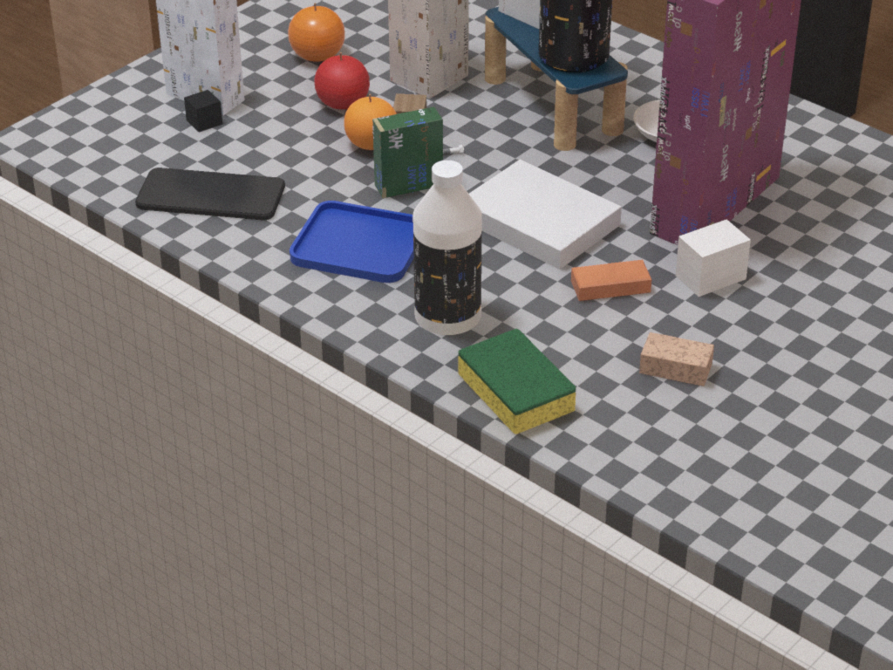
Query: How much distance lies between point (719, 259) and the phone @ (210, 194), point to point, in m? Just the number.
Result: 0.58
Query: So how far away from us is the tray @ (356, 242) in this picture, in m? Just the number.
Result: 2.12
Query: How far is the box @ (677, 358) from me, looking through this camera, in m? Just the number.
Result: 1.93
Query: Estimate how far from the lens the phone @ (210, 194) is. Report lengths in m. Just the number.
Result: 2.18
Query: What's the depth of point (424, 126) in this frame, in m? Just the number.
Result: 2.15
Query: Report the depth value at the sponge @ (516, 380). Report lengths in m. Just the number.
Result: 1.89
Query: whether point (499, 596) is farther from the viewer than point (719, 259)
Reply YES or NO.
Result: NO
